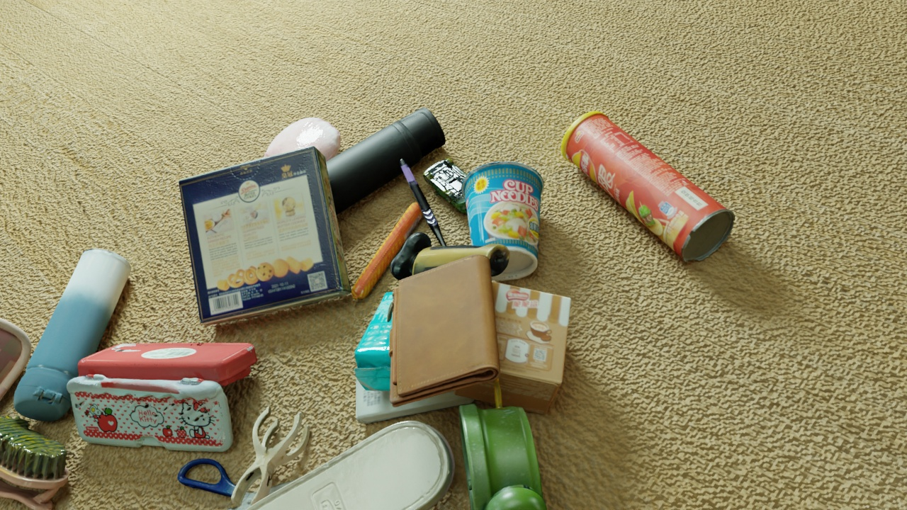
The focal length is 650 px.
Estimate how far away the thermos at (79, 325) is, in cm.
81.0
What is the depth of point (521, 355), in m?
0.59
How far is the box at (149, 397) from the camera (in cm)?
73.4
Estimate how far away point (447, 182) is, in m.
0.81
